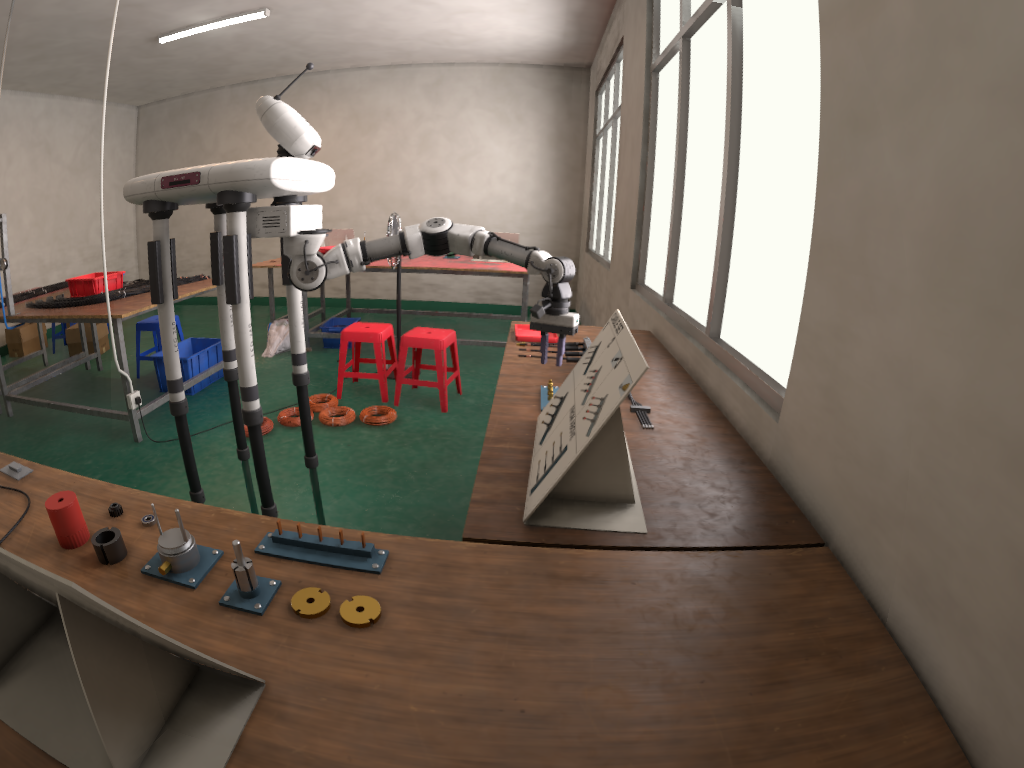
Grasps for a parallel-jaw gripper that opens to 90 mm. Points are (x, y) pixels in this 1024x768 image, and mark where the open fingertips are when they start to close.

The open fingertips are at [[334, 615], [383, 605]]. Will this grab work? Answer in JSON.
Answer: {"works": true}

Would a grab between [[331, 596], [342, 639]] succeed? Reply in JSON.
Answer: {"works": false, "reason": "slips"}

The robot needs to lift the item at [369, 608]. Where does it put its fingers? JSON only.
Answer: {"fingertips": [[350, 590], [374, 638]]}

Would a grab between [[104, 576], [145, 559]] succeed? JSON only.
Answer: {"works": false, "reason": "misses"}

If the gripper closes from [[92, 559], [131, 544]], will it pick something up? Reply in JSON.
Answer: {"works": true}

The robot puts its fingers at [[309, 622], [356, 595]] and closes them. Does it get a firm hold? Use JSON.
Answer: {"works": false, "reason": "slips"}

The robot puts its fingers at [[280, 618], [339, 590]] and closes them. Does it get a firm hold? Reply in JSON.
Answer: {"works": true}

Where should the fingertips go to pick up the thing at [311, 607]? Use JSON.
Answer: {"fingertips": [[283, 609], [338, 598]]}

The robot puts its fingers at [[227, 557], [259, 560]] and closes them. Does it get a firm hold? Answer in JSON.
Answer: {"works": true}

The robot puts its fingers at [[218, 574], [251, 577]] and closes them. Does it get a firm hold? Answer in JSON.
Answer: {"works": false, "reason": "misses"}

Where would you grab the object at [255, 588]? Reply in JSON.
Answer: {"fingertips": [[224, 557], [260, 564]]}

